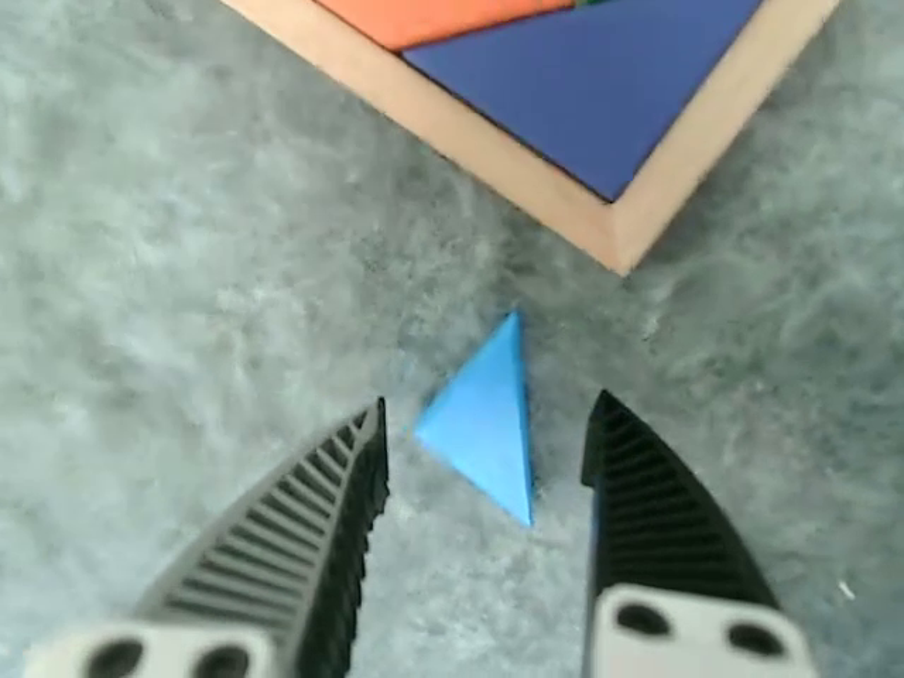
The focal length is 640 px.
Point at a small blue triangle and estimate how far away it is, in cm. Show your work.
Position in the image: (472, 427)
Opposite edges: (418, 425), (526, 417)
Apparent size = sqrt((526 - 418)**2 + (425 - 417)**2) = 108 px
Physical size ~ 2.4 cm
Distance = focal length * physical size / apparent size = 640 * 2.4 / 108 = 14.2 cm
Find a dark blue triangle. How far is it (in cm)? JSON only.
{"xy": [588, 84], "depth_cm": 11.7}
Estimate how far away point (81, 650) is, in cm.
6.9
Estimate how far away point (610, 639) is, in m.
0.070
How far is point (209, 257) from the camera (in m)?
0.149
